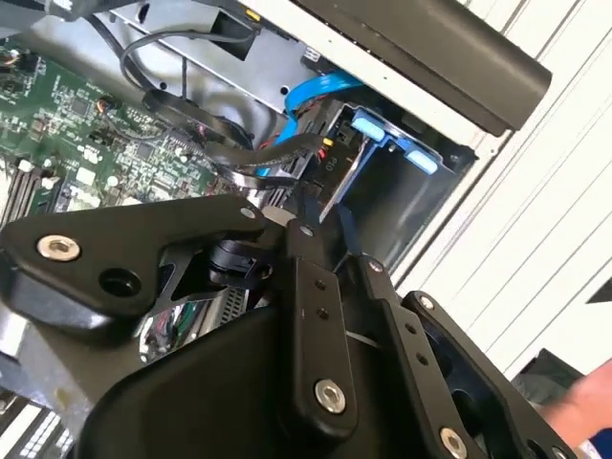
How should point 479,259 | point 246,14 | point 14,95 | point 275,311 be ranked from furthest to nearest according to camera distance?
point 479,259, point 14,95, point 246,14, point 275,311

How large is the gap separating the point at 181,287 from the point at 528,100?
0.166 meters

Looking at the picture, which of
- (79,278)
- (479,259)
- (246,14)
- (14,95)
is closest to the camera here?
(79,278)

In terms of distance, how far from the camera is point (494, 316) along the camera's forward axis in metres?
0.409

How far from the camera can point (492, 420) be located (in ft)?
0.284

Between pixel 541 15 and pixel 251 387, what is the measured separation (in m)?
0.369

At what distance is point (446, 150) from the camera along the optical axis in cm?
19.0

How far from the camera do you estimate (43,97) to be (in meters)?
0.301

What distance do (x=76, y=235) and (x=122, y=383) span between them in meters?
0.031

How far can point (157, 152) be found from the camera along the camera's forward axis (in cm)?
31.8

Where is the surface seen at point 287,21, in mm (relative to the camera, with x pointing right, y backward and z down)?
(-7, -155, -85)

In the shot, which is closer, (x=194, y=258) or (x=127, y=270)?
(x=127, y=270)

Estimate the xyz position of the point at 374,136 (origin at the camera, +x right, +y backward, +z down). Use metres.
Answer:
(0.034, -0.183, -0.044)

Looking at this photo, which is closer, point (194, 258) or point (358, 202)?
point (194, 258)

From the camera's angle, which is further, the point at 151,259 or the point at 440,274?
the point at 440,274

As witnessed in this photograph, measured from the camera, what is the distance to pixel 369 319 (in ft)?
0.334

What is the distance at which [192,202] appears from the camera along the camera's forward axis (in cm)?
10.7

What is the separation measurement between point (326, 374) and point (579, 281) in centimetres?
43.5

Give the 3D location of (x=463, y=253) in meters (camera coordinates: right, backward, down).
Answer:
(0.160, -0.382, 0.026)

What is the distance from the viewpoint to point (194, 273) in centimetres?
10.4

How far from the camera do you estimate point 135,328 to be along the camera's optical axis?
69mm

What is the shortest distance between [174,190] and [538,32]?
13.10 inches
